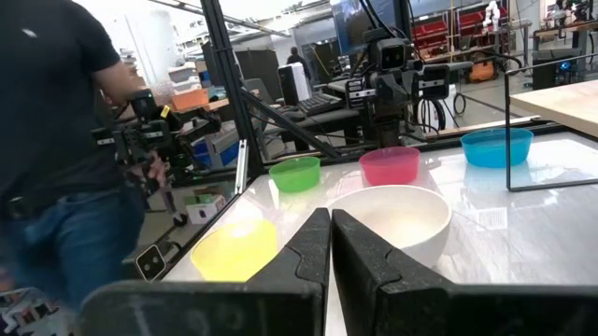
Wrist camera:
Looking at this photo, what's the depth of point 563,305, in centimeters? around 3.4 centimeters
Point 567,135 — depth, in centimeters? around 66.0 centimeters
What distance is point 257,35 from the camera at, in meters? around 4.125 meters
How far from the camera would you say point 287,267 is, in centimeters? around 6.4 centimeters
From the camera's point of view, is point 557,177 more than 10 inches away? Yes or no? yes
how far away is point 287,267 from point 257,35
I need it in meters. around 4.507 meters
